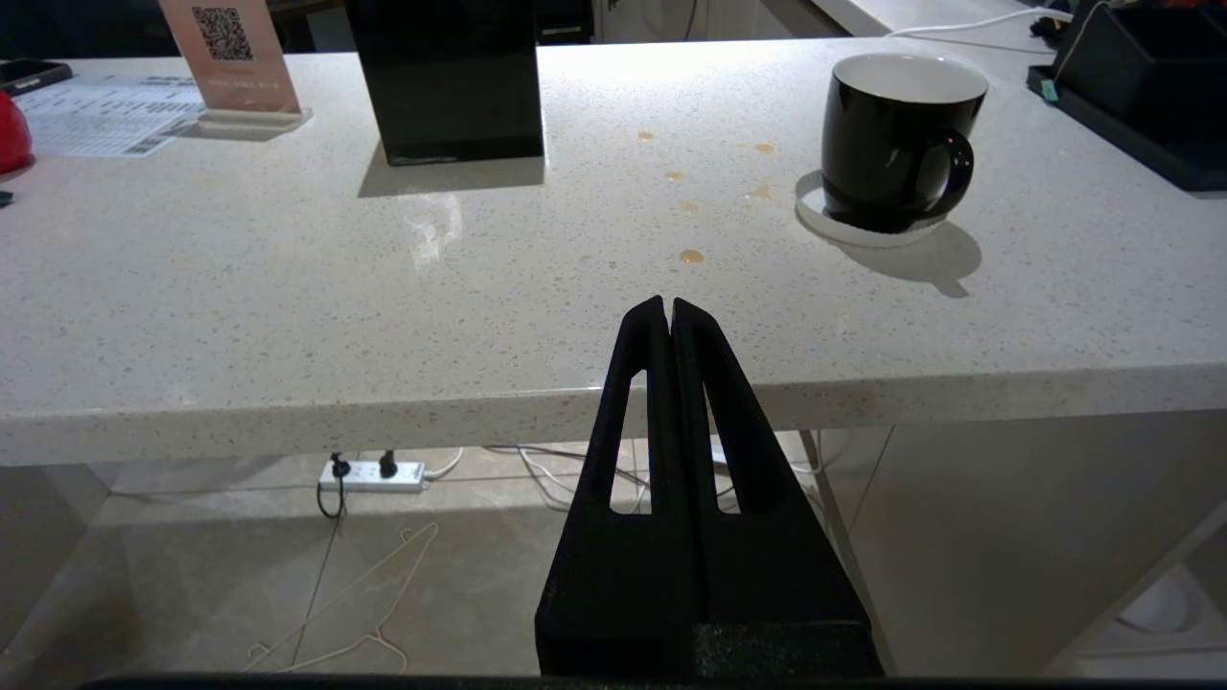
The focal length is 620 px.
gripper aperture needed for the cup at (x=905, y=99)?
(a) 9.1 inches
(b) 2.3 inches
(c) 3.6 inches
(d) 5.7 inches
(c)
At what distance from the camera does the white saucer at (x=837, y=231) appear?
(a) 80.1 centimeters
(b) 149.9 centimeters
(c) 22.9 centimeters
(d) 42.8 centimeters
(d)
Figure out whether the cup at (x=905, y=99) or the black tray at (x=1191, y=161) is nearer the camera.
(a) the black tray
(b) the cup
(b)
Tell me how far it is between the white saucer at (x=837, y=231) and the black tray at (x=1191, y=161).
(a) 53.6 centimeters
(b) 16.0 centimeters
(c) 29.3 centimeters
(c)
